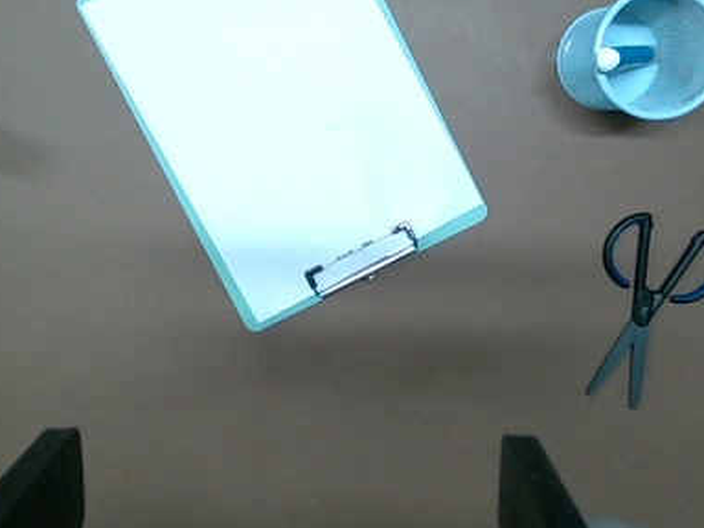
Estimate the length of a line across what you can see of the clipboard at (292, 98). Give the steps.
Physical size ≈ 21.9 cm
Endpoints: (163, 166), (403, 42)
Size in the image = √((403 - 163)² + (166 - 42)²) = 270 px
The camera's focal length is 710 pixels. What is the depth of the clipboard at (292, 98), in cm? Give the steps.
Depth = focal length × physical size / size in the image = 710 × 21.9 / 270 = 57.6 cm
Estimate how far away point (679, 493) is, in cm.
60.2
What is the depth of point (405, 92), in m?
0.572
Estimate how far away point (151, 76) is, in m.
0.576
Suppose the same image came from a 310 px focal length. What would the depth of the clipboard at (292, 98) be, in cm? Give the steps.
Depth = focal length × physical size / size in the image = 310 × 21.9 / 270 = 25.1 cm
